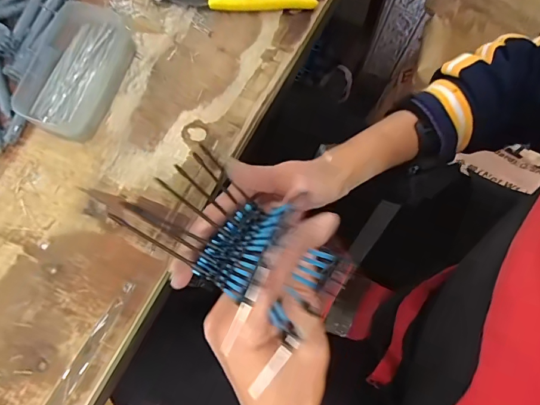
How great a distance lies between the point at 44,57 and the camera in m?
0.38

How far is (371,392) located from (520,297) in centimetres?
25.1

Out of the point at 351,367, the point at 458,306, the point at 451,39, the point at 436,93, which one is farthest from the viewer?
the point at 451,39

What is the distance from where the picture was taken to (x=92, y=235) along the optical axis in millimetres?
353

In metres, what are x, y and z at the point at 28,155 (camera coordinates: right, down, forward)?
(-0.220, -0.043, 0.374)

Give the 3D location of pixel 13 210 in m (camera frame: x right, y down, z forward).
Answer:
(-0.225, 0.007, 0.361)

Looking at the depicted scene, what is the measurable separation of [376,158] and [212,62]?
0.608 feet

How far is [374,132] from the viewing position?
13.76 inches

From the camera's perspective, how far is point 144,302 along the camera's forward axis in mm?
341

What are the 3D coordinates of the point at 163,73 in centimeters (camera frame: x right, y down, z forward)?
(-10.3, -12.6, 39.2)

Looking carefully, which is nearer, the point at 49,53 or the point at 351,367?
the point at 49,53

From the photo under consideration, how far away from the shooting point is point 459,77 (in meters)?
0.35

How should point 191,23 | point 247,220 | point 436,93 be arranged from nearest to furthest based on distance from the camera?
point 247,220
point 436,93
point 191,23

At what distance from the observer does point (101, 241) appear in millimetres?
352

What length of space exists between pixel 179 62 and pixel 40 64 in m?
0.12

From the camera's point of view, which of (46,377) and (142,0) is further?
(142,0)

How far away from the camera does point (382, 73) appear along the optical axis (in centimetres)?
125.6

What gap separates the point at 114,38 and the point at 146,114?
0.253ft

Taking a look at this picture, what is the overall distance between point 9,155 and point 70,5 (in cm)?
14.8

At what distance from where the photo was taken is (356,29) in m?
1.09

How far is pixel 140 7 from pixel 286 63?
163 millimetres

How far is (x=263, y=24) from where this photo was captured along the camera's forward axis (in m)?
0.40

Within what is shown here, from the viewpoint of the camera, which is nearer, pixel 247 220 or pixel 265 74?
pixel 247 220
